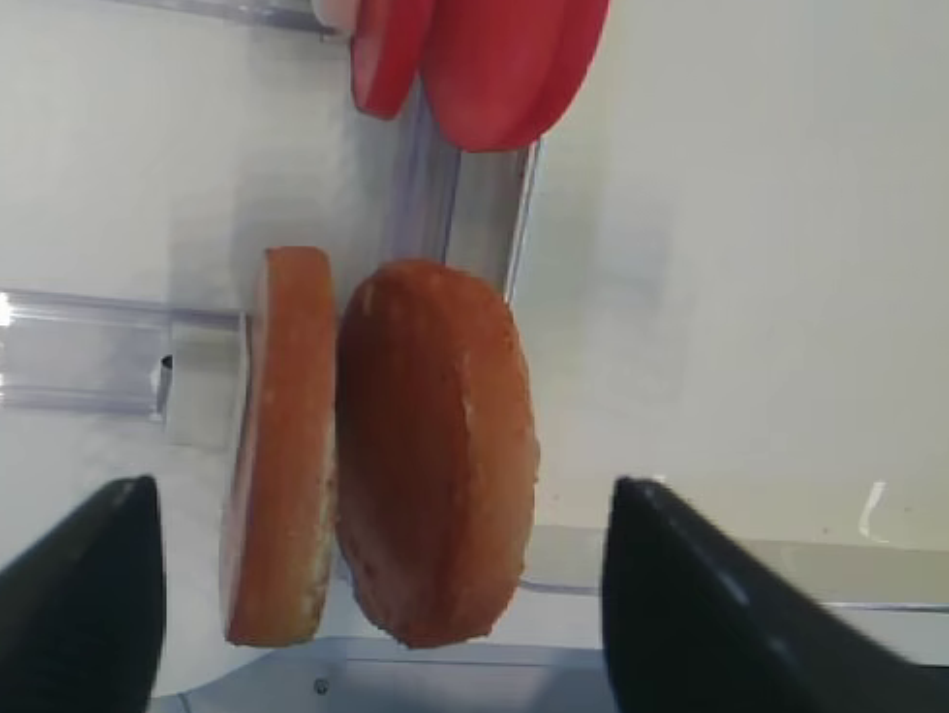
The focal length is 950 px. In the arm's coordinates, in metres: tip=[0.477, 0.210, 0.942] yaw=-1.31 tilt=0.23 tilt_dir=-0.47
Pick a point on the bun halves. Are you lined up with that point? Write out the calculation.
Bun halves: pixel (386, 444)
Where the gripper would land: (325, 364)
Error right in the picture ≈ 0.018 m
Error up in the picture ≈ -0.032 m
Picture right, in the arm's axes = (cos(yaw), sin(yaw)) = (cos(-1.31), sin(-1.31)) = (0.258, -0.966)
Picture up, in the arm's axes = (-sin(yaw), cos(yaw)) = (0.966, 0.258)
Move = error right · picture right + error up · picture up = 0.018 · (0.258, -0.966) + (-0.032) · (0.966, 0.258) = (-0.026, -0.026) m
New position = tip + move = (0.477, 0.210) + (-0.026, -0.026) = (0.451, 0.184) m
Distance to move = √((-0.026)² + (-0.026)²) = 0.037 m
Lined up (within 0.02 m)? 0.037 ≥ 0.02, so no
